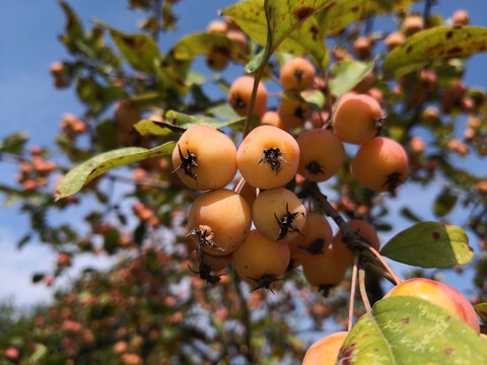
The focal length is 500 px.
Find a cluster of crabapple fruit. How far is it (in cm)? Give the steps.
Location: (274, 174)
Endpoints: (197, 258), (373, 99)
Size in the image = sqrt((373 - 197)^2 + (258 - 99)^2) = 237 px
True size: about 7.9 cm
Depth = focal length * true size / size in the image = 500 * 7.9 / 237 = 16.7 cm
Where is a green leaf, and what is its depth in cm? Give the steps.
Location: (107, 165)
Endpoints: (56, 191), (175, 142)
Size in the image = sqrt((175 - 56)^2 + (191 - 142)^2) = 129 px
True size: about 4.5 cm
Depth = focal length * true size / size in the image = 500 * 4.5 / 129 = 17.4 cm
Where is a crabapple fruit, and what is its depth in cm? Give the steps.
Location: (205, 158)
Endpoints: (183, 133), (227, 184)
Size in the image = sqrt((227 - 183)^2 + (184 - 133)^2) = 67 px
True size: about 2.2 cm
Depth = focal length * true size / size in the image = 500 * 2.2 / 67 = 16.4 cm
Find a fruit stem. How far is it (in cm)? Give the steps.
Location: (352, 292)
Endpoints: (349, 331), (356, 254)
Size in the image = sqrt((356 - 349)^2 + (331 - 254)^2) = 77 px
True size: about 2.3 cm
Depth = focal length * true size / size in the image = 500 * 2.3 / 77 = 14.9 cm
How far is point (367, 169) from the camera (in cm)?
19.8
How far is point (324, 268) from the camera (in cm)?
19.7
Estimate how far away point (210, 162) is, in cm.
15.9
